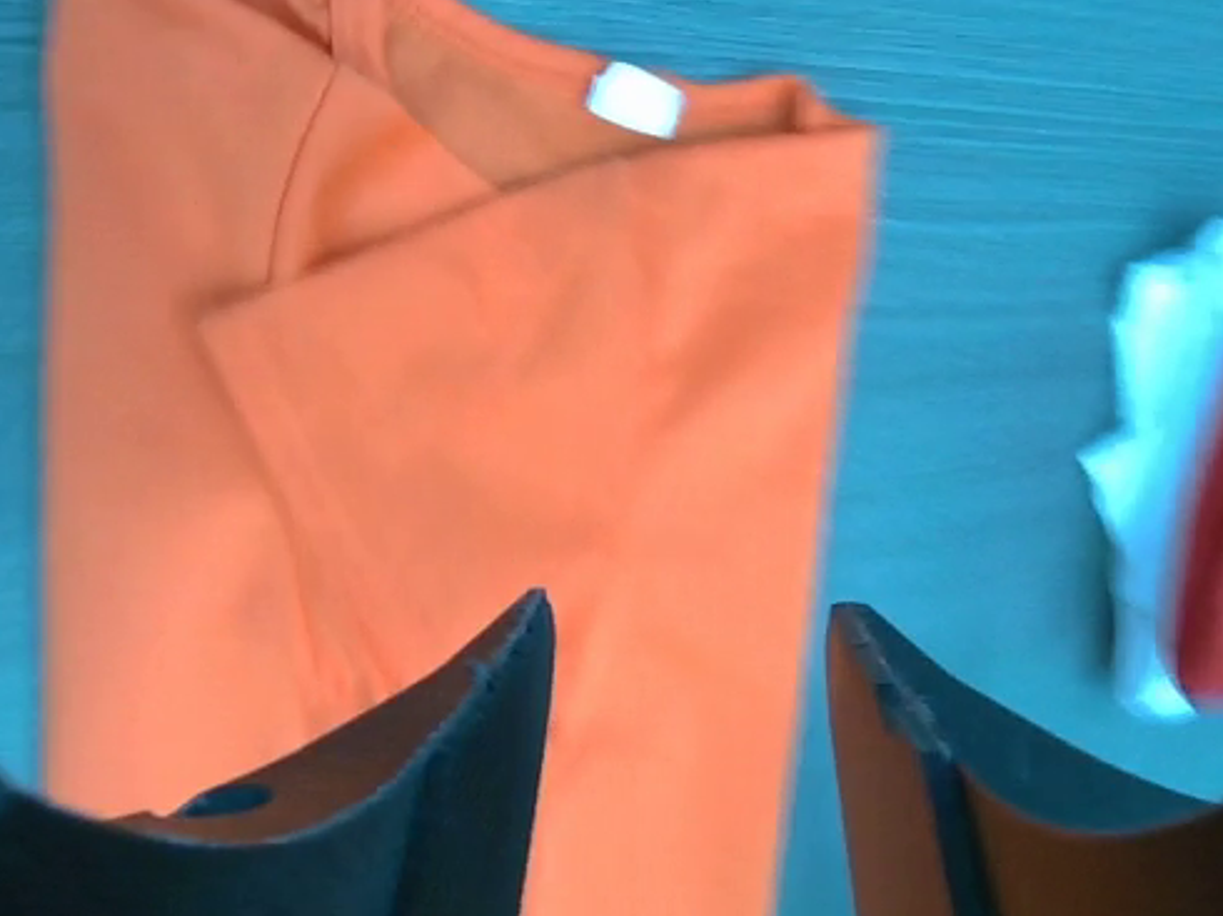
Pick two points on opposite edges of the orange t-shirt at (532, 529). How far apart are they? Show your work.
Physical size ~ 24.6 cm
Edges: (48, 462), (812, 568)
Size in pixels = sqrt((812 - 48)**2 + (568 - 462)**2) = 771 px
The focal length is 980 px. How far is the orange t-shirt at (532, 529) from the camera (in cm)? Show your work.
Depth = focal length * physical size / size in pixels = 980 * 24.6 / 771 = 31.3 cm
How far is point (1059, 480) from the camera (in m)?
0.437
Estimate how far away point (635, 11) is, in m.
0.305
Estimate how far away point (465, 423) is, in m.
0.301
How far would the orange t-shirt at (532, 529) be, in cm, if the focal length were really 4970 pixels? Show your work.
Depth = focal length * physical size / size in pixels = 4970 * 24.6 / 771 = 158.6 cm
